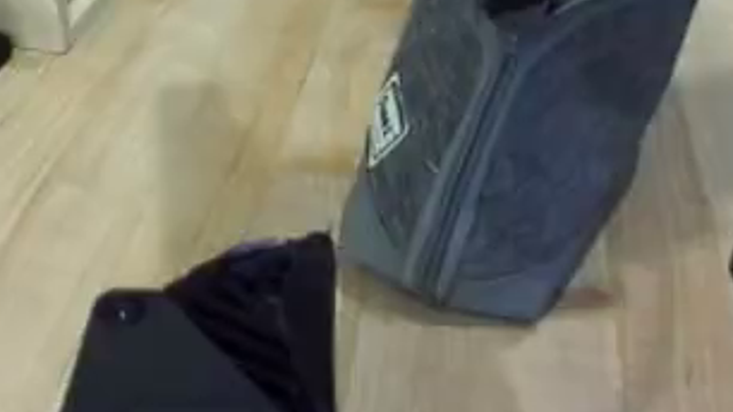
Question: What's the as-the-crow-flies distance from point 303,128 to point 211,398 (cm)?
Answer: Roughly 26.7 cm

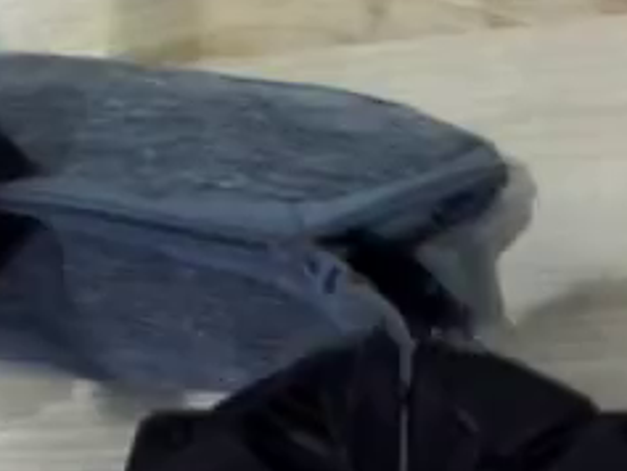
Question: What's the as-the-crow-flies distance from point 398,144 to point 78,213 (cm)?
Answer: Roughly 7.8 cm

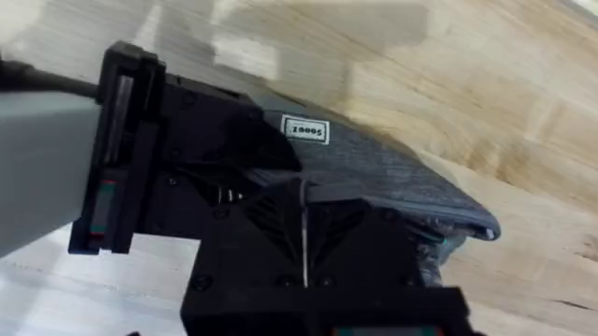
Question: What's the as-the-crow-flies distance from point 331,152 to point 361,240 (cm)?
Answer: Roughly 10.9 cm

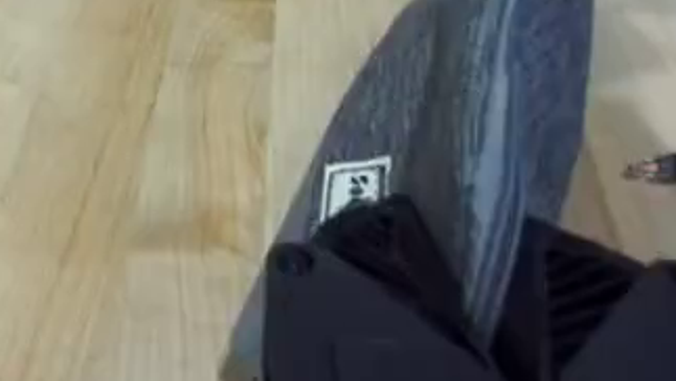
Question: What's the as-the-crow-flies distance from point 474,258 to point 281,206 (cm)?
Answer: Roughly 11.4 cm

